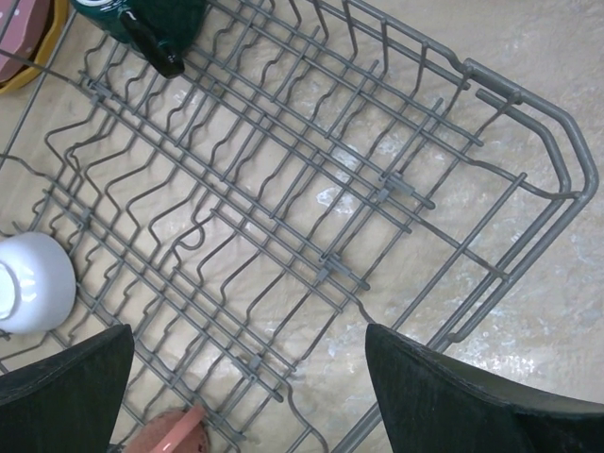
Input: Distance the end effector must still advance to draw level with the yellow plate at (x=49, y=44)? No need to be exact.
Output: 0.36 meters
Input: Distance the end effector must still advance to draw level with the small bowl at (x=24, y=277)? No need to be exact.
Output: 0.18 meters
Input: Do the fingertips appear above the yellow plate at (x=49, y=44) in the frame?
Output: No
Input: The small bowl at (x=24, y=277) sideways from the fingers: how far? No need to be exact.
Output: 0.22 meters to the left
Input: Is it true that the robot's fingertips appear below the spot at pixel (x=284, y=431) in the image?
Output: No
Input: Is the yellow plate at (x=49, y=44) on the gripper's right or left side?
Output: Left
